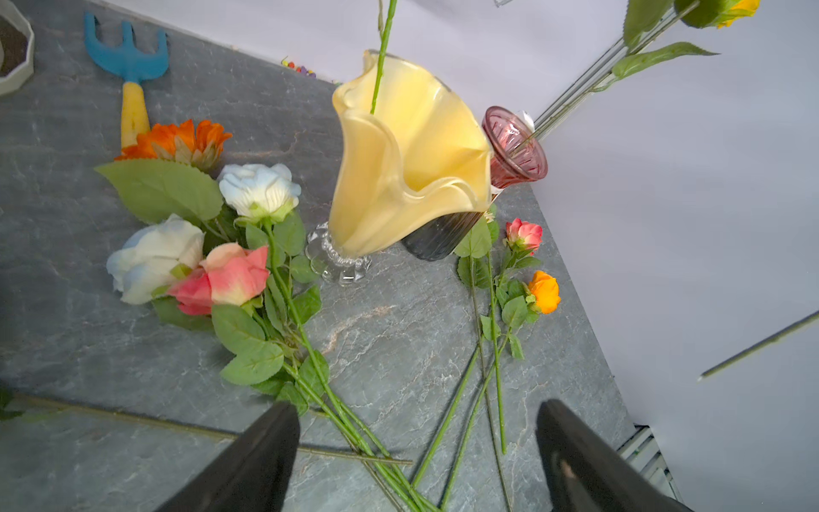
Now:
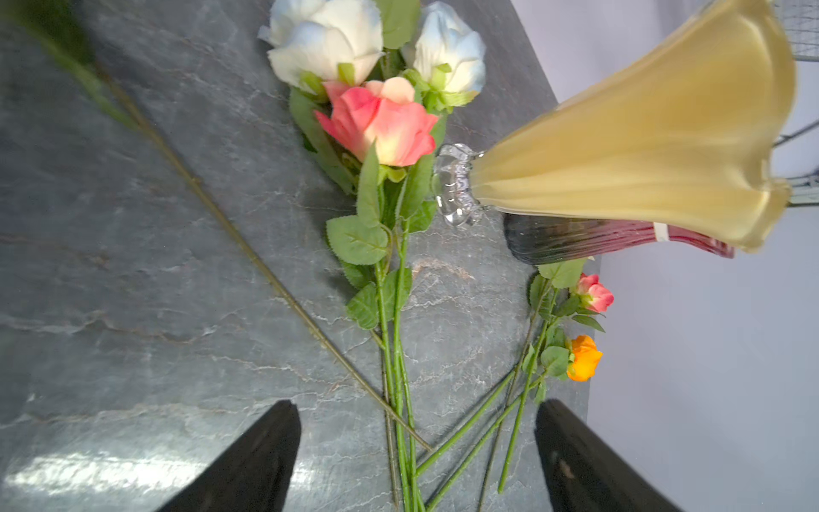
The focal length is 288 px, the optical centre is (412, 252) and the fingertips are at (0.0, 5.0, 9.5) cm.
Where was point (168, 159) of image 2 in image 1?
[91, 413]
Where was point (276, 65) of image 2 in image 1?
[131, 301]
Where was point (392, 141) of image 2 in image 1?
[236, 288]
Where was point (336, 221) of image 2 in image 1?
[229, 366]
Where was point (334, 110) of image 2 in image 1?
[183, 301]
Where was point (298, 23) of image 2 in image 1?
[128, 269]
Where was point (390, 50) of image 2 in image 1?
[215, 216]
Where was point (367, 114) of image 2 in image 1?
[205, 289]
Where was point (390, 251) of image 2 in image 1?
[291, 350]
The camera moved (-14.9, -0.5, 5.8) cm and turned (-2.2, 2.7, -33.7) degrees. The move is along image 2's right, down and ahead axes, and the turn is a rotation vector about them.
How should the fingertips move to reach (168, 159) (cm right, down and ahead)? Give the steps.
Same point in image 1: (91, 413)
Lens distortion: small
Corrected for the turn = (91, 413) rotated by (2.2, -2.7, 33.7) degrees = (27, 191)
Shift in x = 27 - 168 = -141 px
Pixels from centre = 27 - 412 = -385 px
Depth = (focal length * move right - pixels from centre * move ahead) / shift = (288 * (-14.9) - (-385) * 5.8) / (-141) = (-4291.2 - (-2233)) / (-141) = -2058.2 / (-141) = 14.6 cm
Right of the camera ~ -12.4 cm
Down from the camera ~ -4.4 cm
From the fingertips = (right, down, depth) - fingertips = (-12.4, -4.4, 14.6) - (0.0, 5.0, 9.5) = (-12.4, -9.4, 5.1) cm
Between the fingers? no
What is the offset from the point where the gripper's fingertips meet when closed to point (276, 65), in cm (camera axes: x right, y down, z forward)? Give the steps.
Same point in image 1: (131, 301)
Lens distortion: small
Corrected for the turn = (131, 301) rotated by (2.2, -2.7, 33.7) degrees = (127, 116)
Shift in x = 127 - 276 = -149 px
Pixels from centre = 127 - 412 = -285 px
Depth = (focal length * move right - pixels from centre * move ahead) / shift = (288 * (-14.9) - (-285) * 5.8) / (-149) = (-4291.2 - (-1653)) / (-149) = -2638.2 / (-149) = 17.7 cm
Right of the camera ~ -8.4 cm
Down from the camera ~ -10.8 cm
From the fingertips = (right, down, depth) - fingertips = (-8.4, -10.8, 17.7) - (0.0, 5.0, 9.5) = (-8.4, -15.8, 8.2) cm
Between the fingers? no
